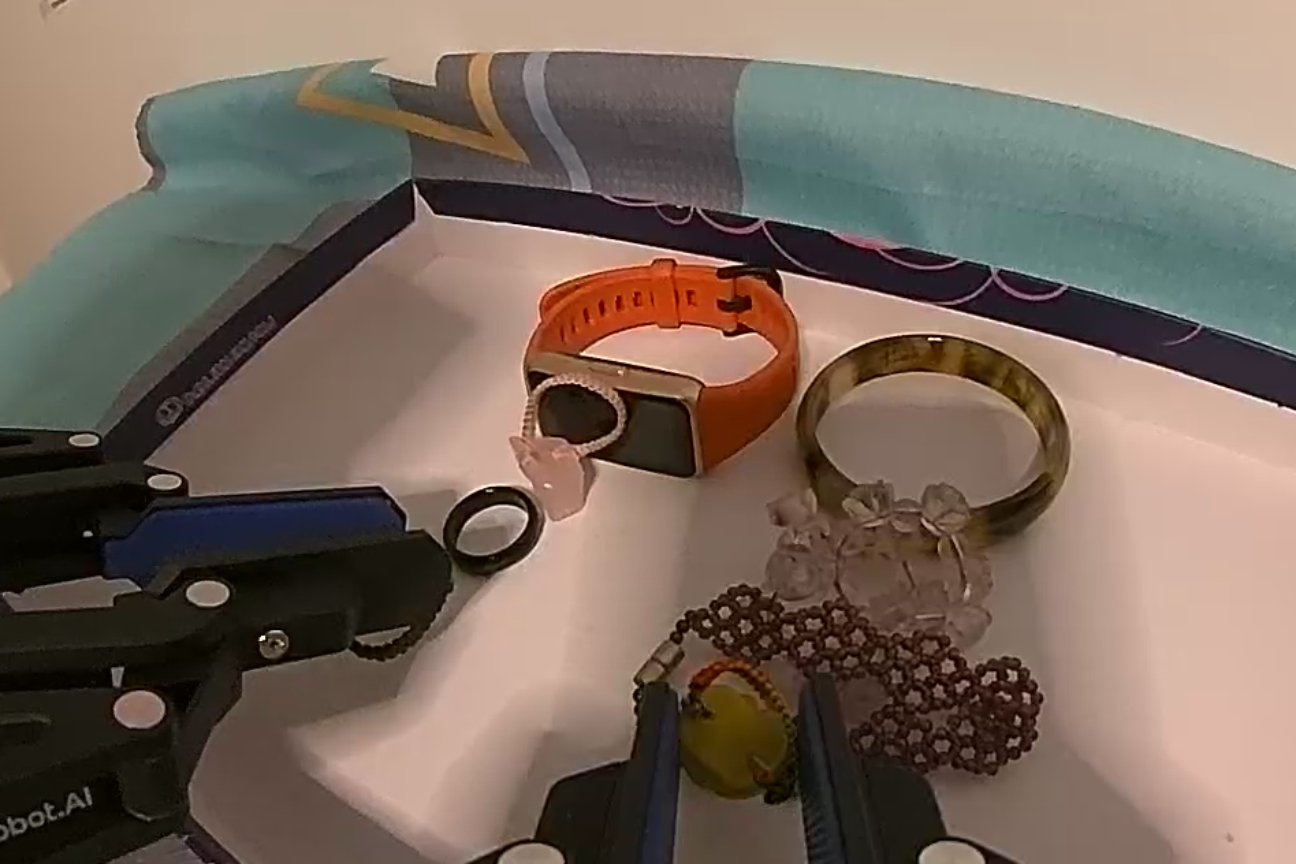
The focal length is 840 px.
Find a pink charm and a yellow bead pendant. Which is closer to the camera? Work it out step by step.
Pink charm: pixel (552, 476), depth ≈ 18.4 cm
Yellow bead pendant: pixel (727, 749), depth ≈ 12.0 cm
Depths: 12.0 < 18.4
Closer: yellow bead pendant
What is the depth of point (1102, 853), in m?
0.125
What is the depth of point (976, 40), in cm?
22.5
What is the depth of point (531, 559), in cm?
17.8
